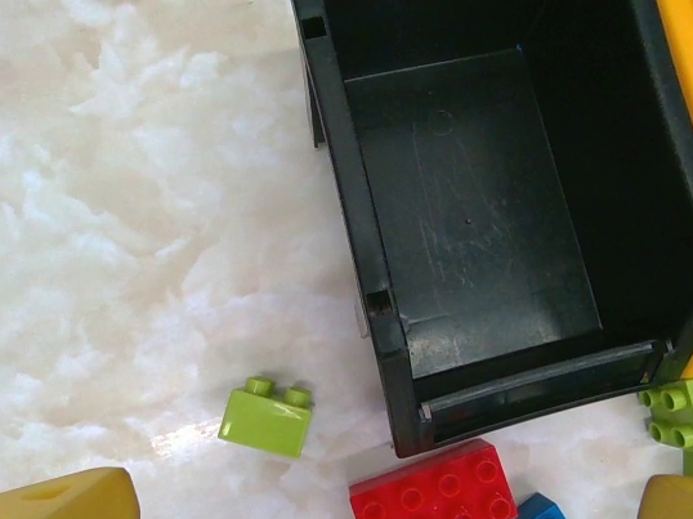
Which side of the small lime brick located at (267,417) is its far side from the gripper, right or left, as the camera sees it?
Left
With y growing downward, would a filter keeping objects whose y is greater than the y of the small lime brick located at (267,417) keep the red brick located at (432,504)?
Yes
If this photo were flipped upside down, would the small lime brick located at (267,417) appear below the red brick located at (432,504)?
Yes
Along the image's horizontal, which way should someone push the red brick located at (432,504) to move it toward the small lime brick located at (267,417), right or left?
Left
